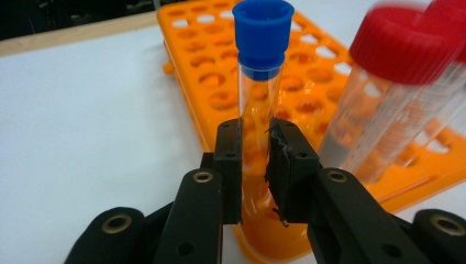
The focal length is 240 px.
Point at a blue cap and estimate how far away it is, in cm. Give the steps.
Location: (273, 37)
Endpoints: (235, 40), (288, 40)
Apparent size = 288 − 235 = 53 px
True size ≈ 1.2 cm
Depth = focal length × true size ÷ apparent size = 240 × 1.2 ÷ 53 = 5.4 cm
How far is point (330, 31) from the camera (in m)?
0.296
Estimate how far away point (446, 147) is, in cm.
12.1
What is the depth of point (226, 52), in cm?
18.1
